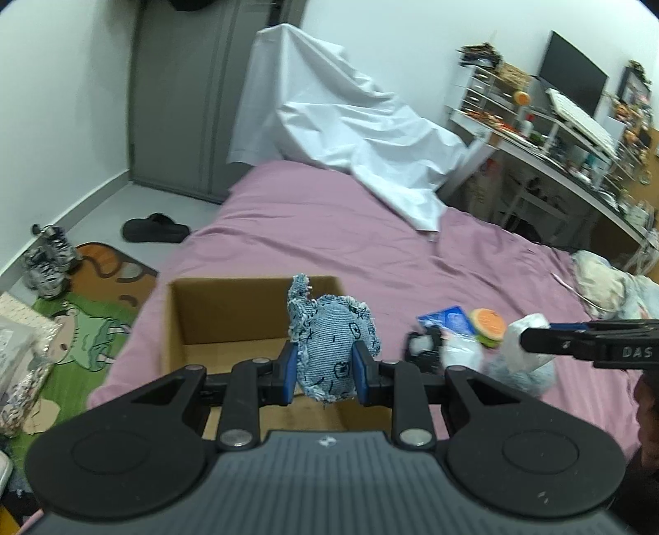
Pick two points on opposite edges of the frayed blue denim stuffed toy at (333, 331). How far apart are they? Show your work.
True span ≈ 5.5 cm
Endpoints: (327, 294), (344, 398)
Span in pixels = √((344 - 327)² + (398 - 294)²) = 105 px
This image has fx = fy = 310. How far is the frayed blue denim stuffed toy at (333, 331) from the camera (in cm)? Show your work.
Distance from the camera = focal length · true span / span in pixels = 310 · 5.5 / 105 = 16.2 cm
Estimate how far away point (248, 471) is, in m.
0.048
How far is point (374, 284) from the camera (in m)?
0.443
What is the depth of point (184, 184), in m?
1.367
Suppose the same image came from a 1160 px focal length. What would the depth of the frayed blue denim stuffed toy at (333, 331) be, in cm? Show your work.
Distance from the camera = focal length · true span / span in pixels = 1160 · 5.5 / 105 = 60.8 cm
